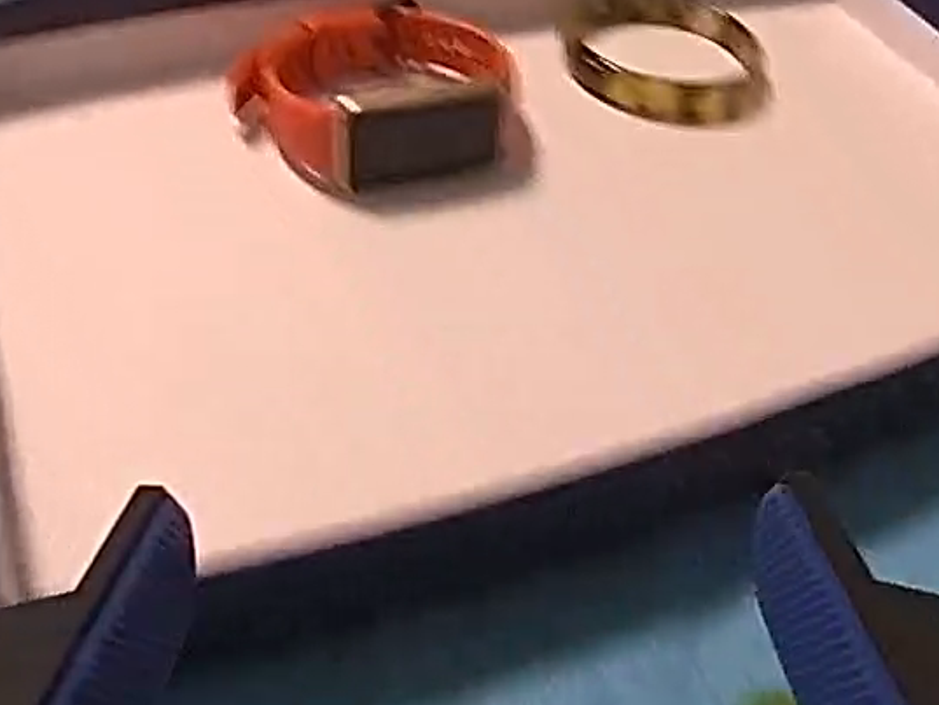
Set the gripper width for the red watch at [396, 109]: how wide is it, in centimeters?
roughly 7.1 centimeters
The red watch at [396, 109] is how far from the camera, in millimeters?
roughly 250 millimeters
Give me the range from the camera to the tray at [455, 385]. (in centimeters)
roughly 21.6 centimeters
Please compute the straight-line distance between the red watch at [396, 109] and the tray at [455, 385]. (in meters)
roughly 0.069 meters
